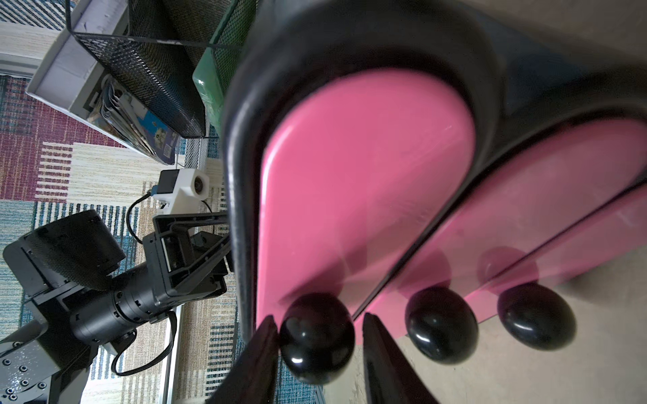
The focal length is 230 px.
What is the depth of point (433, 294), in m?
0.106
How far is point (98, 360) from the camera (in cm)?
55.8
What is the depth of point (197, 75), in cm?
27.9
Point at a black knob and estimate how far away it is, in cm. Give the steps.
Position in the image: (317, 330)
Edges: (279, 338), (354, 338)
Span in pixels = 354 − 279 = 75 px
Actual span ≈ 2.9 cm
Distance = focal length × actual span / span in pixels = 230 × 2.9 / 75 = 8.9 cm
